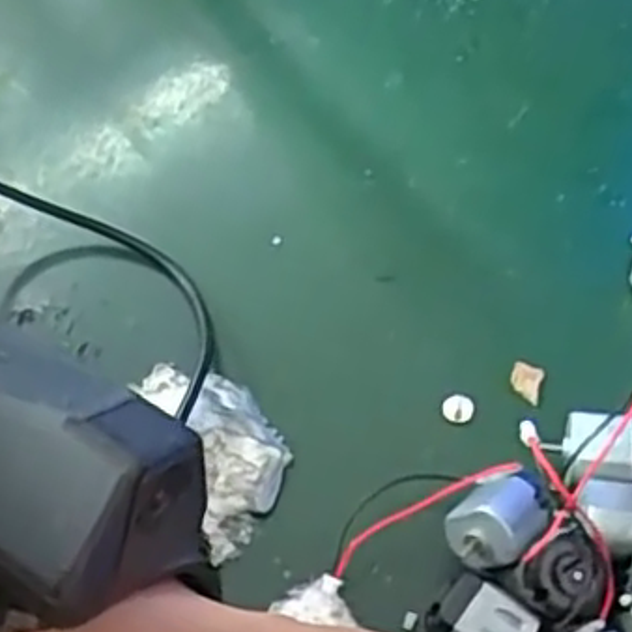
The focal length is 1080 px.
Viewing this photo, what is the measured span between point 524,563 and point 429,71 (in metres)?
0.189

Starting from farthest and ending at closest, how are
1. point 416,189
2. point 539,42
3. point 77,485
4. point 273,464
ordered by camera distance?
1. point 539,42
2. point 416,189
3. point 273,464
4. point 77,485

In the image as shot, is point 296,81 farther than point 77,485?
Yes

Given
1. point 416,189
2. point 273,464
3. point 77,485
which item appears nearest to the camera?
point 77,485

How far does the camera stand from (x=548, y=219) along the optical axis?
13.06 inches

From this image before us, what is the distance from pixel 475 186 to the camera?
34.3 cm

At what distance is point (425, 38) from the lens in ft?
1.262

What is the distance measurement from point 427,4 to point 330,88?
0.166 ft

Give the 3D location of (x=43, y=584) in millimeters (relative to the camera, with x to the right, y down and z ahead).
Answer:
(-40, 39, 159)

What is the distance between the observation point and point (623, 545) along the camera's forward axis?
260mm

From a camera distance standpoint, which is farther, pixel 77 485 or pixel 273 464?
pixel 273 464

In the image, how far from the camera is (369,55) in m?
0.386

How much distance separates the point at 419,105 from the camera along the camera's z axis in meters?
0.365

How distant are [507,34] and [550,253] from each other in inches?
3.85

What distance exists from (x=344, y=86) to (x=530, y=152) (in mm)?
70

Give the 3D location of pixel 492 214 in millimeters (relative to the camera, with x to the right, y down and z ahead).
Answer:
(55, -32, 335)

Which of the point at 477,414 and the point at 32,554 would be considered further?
the point at 477,414

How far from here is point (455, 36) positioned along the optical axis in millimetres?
381

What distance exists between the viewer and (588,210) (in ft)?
1.097

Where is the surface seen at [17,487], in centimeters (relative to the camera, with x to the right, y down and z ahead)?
(-4.4, 2.5, 16.2)

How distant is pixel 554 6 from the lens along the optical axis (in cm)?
38.9

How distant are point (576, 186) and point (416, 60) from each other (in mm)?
79

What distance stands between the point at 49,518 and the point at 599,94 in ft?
0.846
